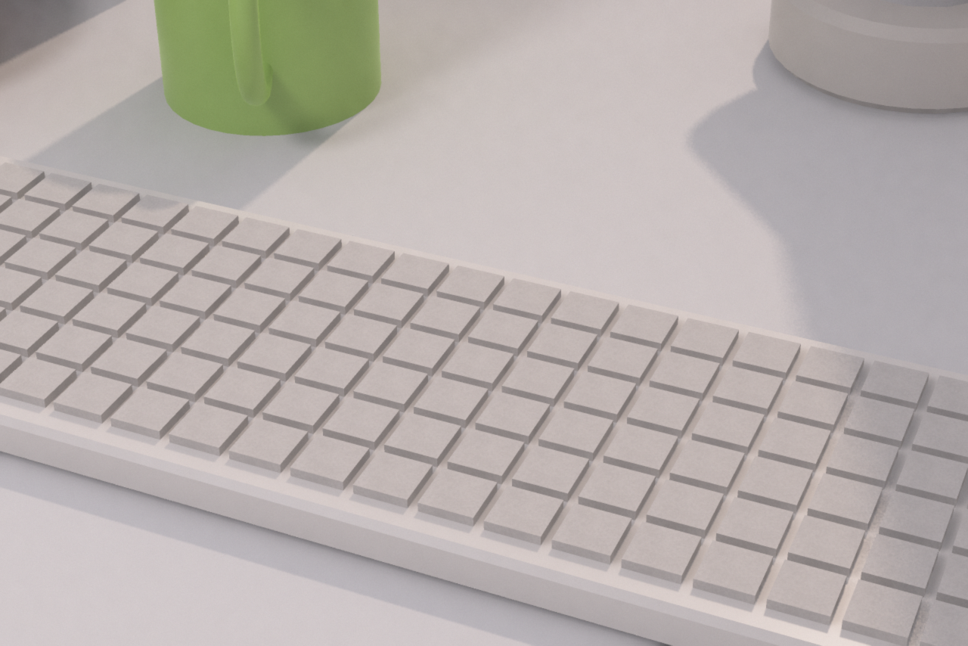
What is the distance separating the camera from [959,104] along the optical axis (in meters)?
0.705

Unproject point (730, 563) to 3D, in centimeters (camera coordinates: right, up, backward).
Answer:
(6.2, -6.1, -47.3)

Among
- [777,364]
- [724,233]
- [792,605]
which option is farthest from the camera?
[724,233]

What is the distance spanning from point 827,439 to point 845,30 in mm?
235

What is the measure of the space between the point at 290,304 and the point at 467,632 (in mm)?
143

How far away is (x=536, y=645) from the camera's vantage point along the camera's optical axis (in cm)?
47.3

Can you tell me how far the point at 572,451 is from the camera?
0.514m

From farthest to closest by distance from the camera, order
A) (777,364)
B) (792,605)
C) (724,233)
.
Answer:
(724,233) → (777,364) → (792,605)

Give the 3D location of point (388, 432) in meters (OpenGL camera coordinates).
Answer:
(-0.027, -0.031, -0.524)

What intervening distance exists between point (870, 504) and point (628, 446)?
67 mm

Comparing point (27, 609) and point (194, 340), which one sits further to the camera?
point (194, 340)

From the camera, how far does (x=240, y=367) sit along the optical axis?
549mm

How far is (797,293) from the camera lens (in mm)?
607

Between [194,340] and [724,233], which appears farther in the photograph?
[724,233]

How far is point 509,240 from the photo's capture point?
636 millimetres

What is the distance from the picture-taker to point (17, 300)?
57.7cm

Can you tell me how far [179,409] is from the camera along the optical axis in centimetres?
52.8

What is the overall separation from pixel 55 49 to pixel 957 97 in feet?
1.169

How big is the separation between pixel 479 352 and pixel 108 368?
108 mm

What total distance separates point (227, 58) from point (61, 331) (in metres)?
0.160

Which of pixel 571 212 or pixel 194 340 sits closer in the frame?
pixel 194 340

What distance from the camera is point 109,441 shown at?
52.1 centimetres

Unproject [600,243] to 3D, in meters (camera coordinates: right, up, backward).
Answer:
(0.039, 0.027, -0.634)
